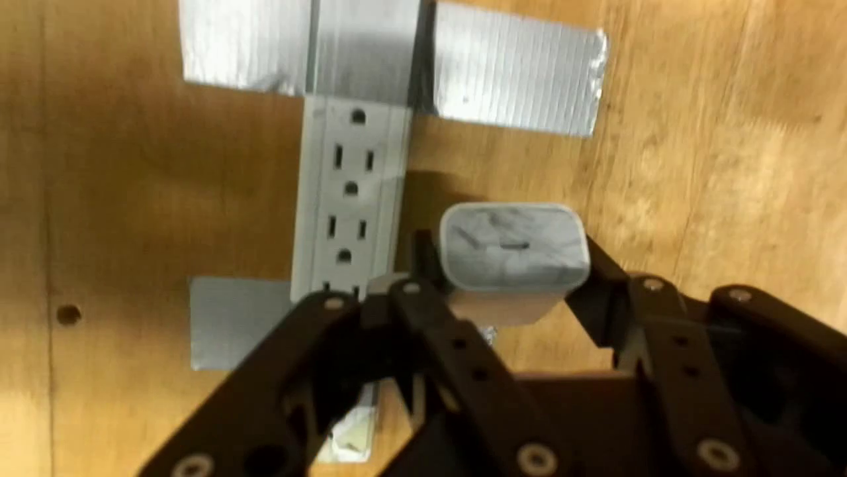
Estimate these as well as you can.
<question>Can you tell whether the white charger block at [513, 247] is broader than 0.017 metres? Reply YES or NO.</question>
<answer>YES.</answer>
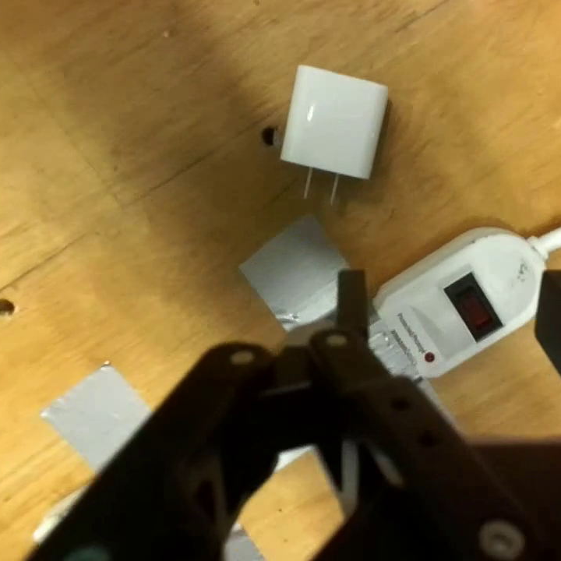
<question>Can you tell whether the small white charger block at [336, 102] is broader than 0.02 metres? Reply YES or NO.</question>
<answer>YES.</answer>
